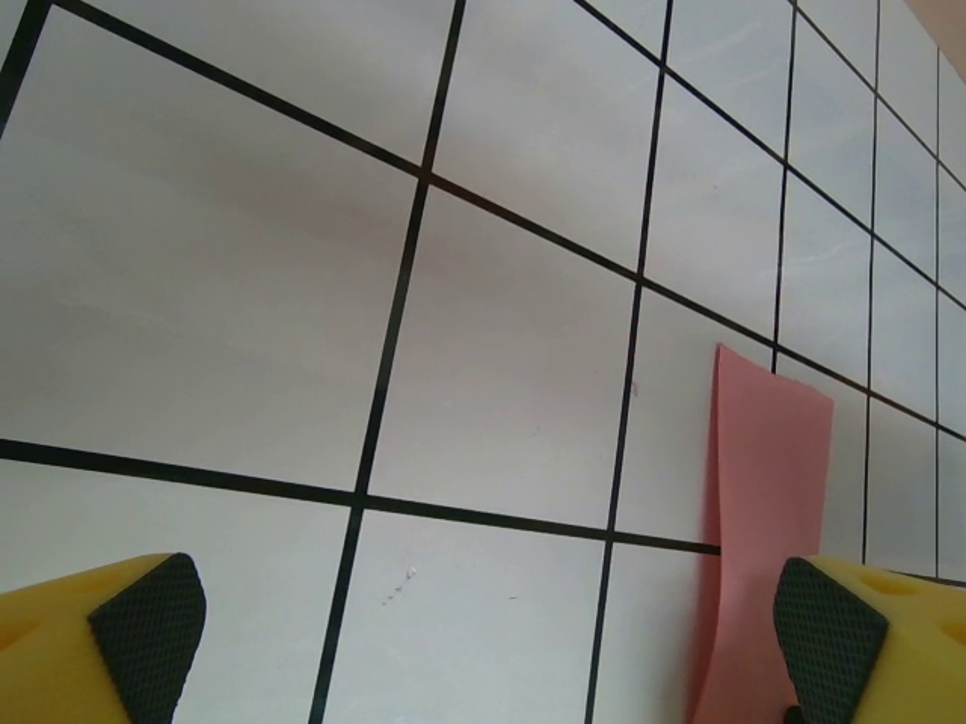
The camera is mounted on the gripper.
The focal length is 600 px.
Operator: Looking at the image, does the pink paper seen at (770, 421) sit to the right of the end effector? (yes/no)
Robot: yes
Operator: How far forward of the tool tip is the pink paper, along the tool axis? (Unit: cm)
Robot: 17.4 cm
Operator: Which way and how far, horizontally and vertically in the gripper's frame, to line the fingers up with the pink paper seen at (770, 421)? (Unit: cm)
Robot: right 13.6 cm, down 7.7 cm
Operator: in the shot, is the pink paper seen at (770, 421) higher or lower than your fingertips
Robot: higher
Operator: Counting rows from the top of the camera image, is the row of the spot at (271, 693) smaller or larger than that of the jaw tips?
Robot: larger
